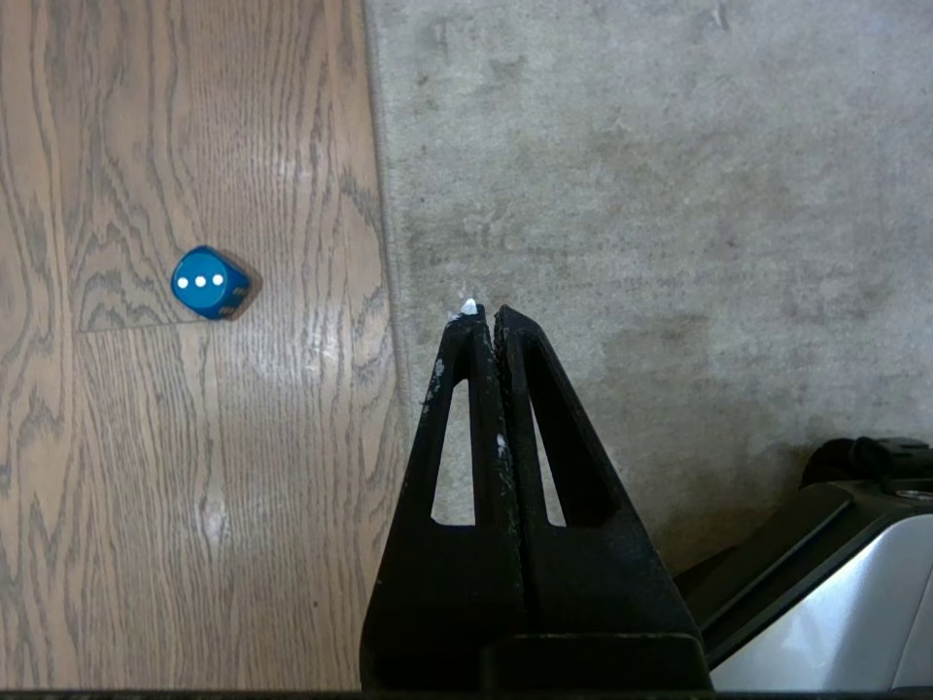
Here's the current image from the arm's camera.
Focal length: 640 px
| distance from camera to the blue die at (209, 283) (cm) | 51.8 |
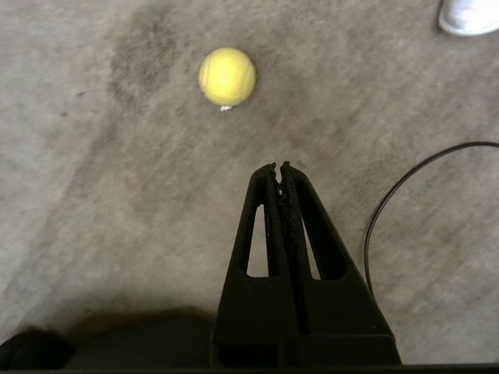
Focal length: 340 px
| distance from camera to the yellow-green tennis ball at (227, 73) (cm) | 36.9 |
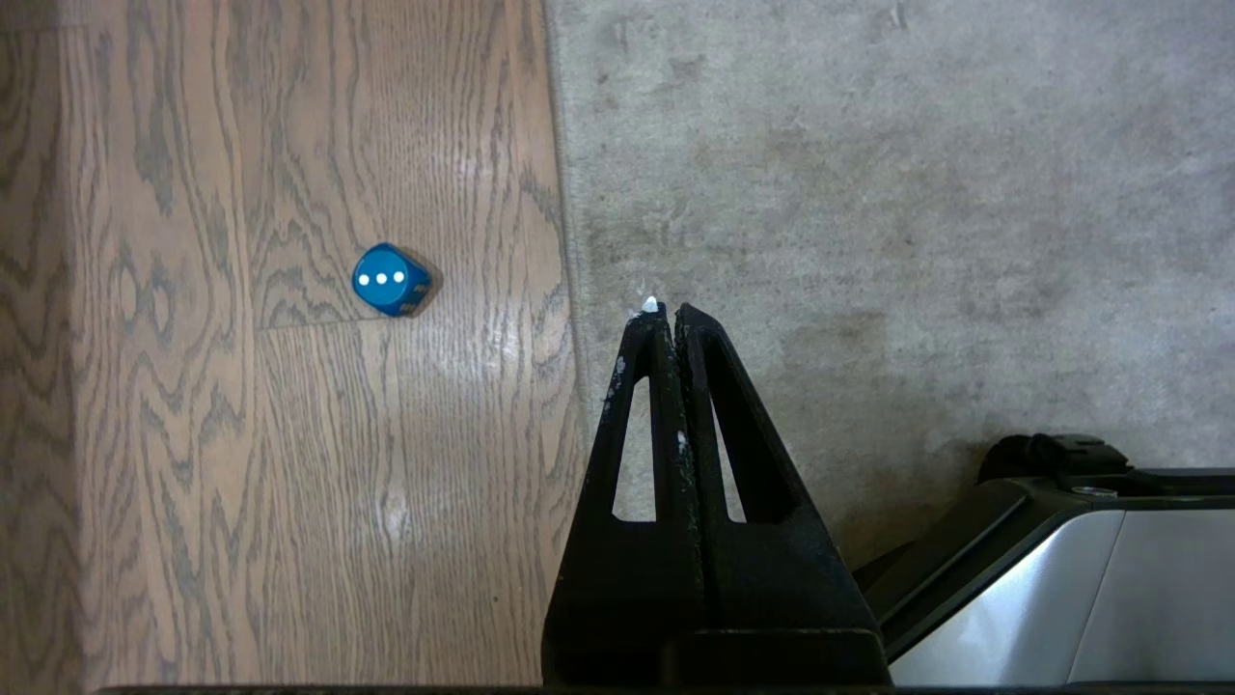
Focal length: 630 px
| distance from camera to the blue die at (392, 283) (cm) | 51.7 |
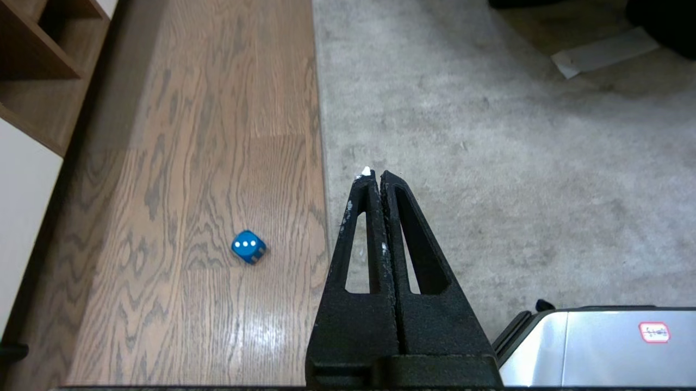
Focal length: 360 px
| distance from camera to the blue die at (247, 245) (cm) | 65.6 |
